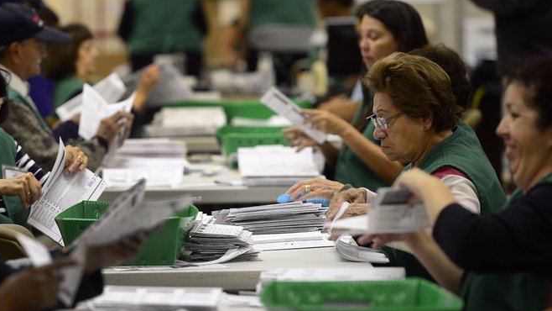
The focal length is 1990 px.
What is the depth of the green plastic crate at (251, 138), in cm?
875.0
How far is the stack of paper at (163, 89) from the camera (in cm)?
1096.9
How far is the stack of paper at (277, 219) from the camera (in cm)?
589.8
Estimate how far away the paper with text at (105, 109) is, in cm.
825.0
